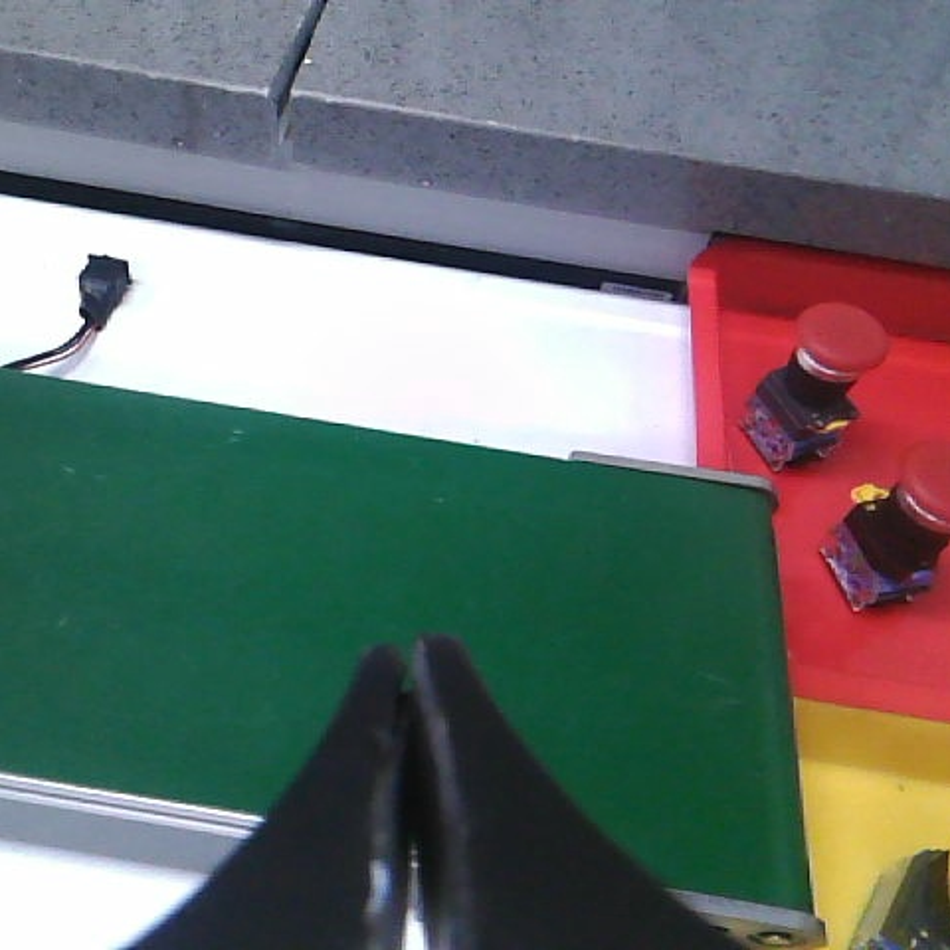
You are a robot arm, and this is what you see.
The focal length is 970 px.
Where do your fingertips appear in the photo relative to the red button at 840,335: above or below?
Below

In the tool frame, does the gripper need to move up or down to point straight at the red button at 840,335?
Down

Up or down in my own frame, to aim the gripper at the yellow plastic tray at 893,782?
Down

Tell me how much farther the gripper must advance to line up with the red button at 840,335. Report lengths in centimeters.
30.3 cm

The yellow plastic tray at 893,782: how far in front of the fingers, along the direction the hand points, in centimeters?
20.7 cm

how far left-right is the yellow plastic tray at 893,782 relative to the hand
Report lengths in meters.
Right: 0.181 m

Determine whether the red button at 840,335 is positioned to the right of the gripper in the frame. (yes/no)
Yes

